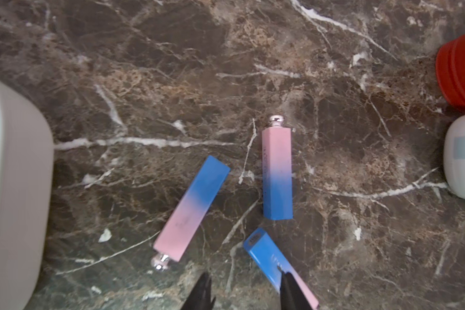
[INFO] the white plastic storage box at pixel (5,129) from gripper fingertips: 11.5 cm
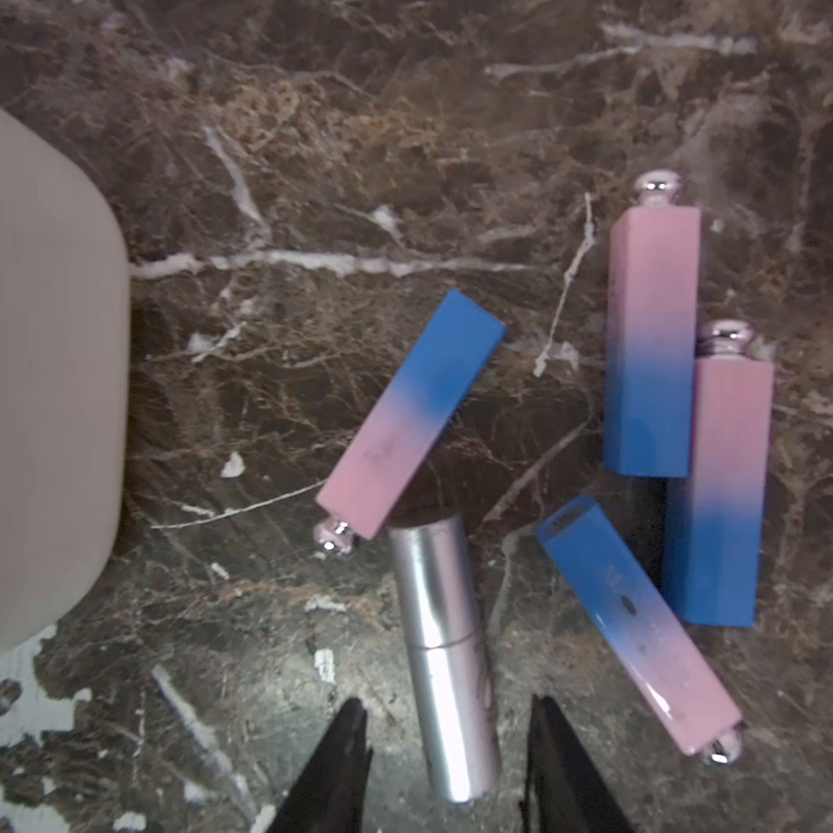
[INFO] the silver tube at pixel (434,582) from gripper fingertips: 3.8 cm
